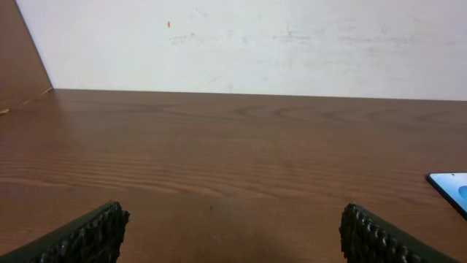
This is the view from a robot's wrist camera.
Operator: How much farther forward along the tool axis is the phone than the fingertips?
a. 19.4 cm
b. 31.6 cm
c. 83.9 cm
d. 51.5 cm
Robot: a
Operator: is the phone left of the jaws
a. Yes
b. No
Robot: b
